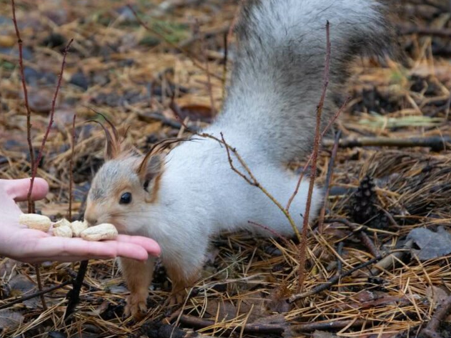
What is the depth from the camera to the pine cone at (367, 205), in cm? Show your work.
Edge pixels: (364, 176), (384, 228)
True size across the view ≈ 21.7 cm
Apparent size = sqrt((384 - 364)^2 + (228 - 176)^2) = 56 px
Focal length ≈ 660 px
Depth = focal length * true size / apparent size = 660 * 21.7 / 56 = 255.8 cm
